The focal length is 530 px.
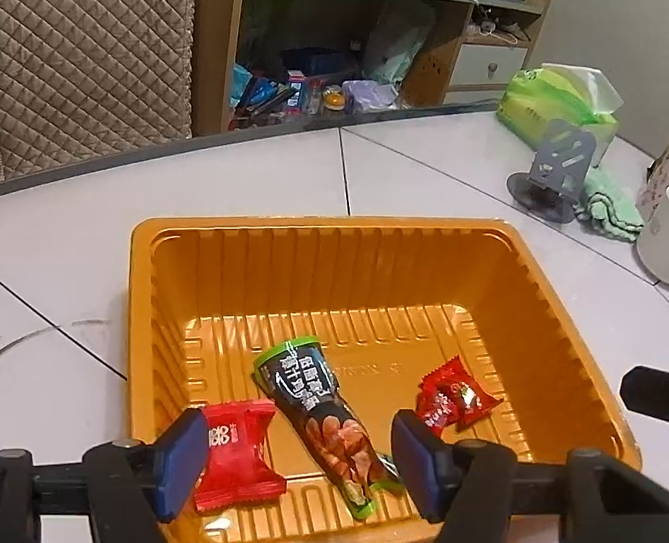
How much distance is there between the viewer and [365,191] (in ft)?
1.662

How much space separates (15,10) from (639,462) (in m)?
1.066

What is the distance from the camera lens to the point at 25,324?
318mm

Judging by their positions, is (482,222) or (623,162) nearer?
(482,222)

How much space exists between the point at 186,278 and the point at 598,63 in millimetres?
1296

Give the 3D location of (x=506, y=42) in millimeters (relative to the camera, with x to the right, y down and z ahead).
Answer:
(465, -612, 1260)

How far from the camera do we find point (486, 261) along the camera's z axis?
393 millimetres

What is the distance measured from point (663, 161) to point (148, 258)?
61.7 cm

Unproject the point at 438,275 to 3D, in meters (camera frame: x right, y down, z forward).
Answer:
(0.078, 0.002, 0.393)

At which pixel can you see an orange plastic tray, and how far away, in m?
(315,231), 0.346 m

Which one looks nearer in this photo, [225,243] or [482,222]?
[225,243]

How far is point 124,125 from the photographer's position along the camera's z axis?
1.015 metres

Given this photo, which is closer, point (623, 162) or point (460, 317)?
point (460, 317)

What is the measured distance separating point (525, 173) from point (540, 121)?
0.286ft

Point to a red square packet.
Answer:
(238,459)

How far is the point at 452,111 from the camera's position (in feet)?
2.264

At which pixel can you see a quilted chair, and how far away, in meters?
(89,29), 0.848 meters

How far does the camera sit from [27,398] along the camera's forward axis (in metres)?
0.281

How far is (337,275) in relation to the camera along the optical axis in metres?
0.368

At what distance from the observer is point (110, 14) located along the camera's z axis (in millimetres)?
852
